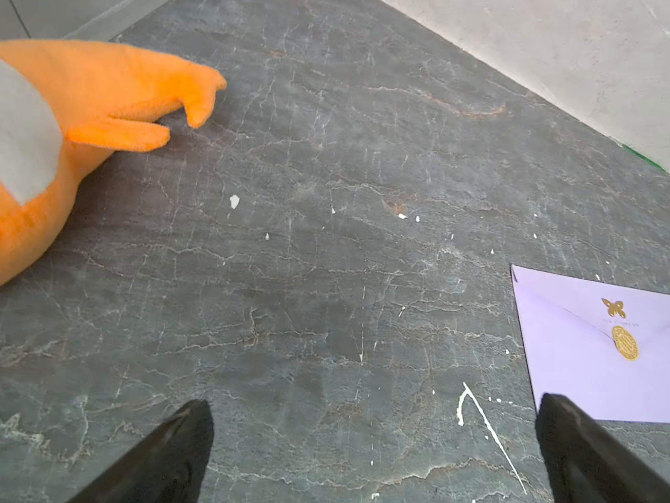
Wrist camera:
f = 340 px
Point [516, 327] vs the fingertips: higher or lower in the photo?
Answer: higher
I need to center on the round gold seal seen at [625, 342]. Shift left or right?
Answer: right
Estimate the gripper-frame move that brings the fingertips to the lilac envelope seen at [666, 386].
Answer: 25.1 cm right / 16.0 cm down / 14.3 cm forward
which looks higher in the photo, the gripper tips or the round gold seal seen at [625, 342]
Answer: the round gold seal seen at [625, 342]
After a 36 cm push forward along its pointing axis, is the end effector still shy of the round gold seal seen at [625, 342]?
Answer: no
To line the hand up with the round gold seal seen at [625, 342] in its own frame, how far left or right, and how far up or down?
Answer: 22.2 cm right / 13.3 cm down
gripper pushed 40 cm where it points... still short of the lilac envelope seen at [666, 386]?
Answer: no
